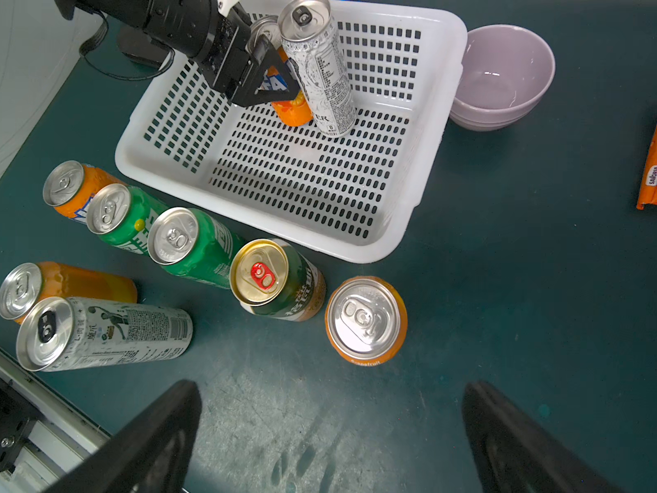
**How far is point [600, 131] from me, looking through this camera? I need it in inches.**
13.1 inches

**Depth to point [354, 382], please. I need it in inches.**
12.1 inches

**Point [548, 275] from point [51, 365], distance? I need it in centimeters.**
46.9 centimeters

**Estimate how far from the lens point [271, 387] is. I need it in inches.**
12.7 inches

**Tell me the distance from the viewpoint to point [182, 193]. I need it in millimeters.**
292 millimeters

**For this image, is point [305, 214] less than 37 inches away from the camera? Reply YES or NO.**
YES

